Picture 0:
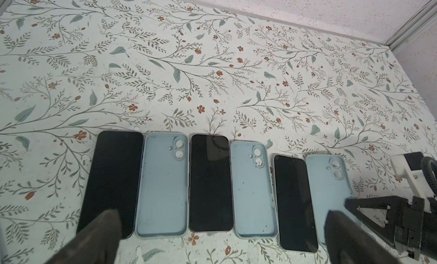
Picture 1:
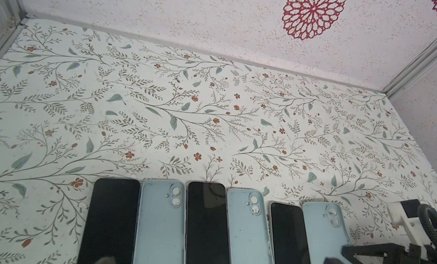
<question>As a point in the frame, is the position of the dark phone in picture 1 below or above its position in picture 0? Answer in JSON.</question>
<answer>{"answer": "below"}</answer>
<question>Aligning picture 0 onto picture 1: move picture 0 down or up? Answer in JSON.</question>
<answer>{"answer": "down"}</answer>
